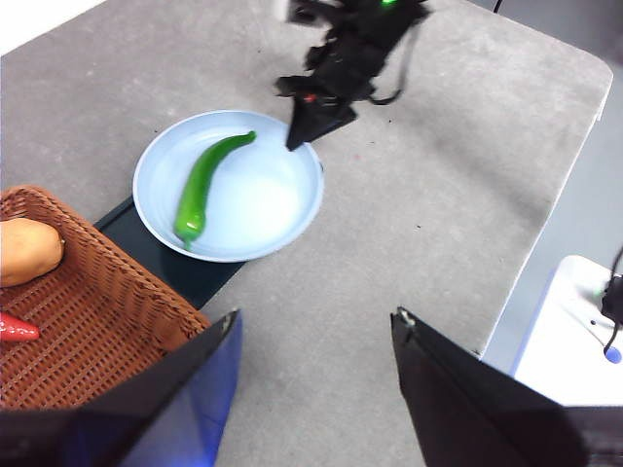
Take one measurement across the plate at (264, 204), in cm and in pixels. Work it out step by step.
Physical size ≈ 21.7 cm
Edge pixels: (132, 186), (323, 186)
Size in the image = 323 - 132 = 191 px
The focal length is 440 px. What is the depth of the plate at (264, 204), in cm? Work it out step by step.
Depth = focal length · physical size / size in the image = 440 · 21.7 / 191 = 50.0 cm
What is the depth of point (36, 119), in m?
0.600
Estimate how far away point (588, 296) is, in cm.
51.2
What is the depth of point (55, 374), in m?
0.414
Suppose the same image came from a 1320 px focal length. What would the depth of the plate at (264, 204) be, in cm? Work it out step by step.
Depth = focal length · physical size / size in the image = 1320 · 21.7 / 191 = 150.0 cm
